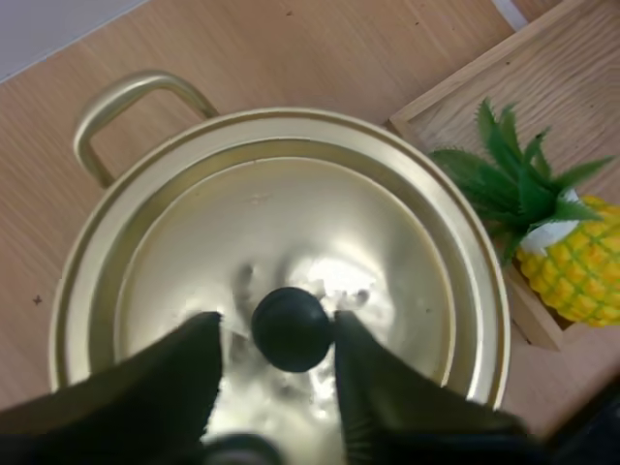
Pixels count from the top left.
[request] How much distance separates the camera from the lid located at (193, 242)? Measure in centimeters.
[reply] around 14.6 cm
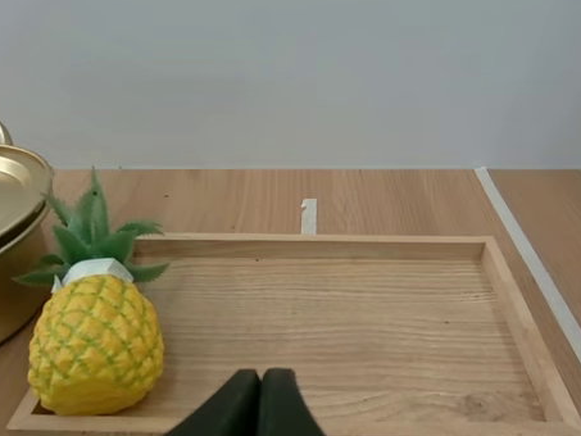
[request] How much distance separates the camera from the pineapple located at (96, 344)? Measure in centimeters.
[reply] around 21.5 cm
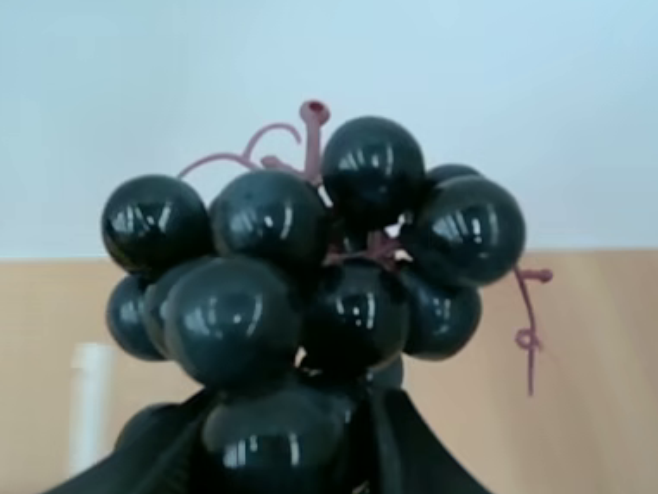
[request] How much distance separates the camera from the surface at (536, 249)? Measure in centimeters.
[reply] around 46.4 cm
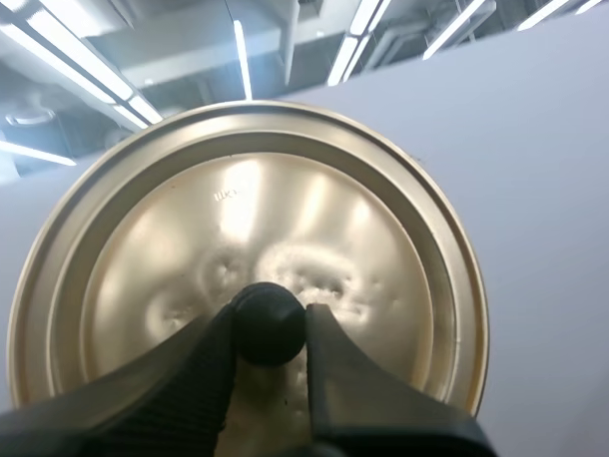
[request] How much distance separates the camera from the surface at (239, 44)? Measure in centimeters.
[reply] around 338.3 cm
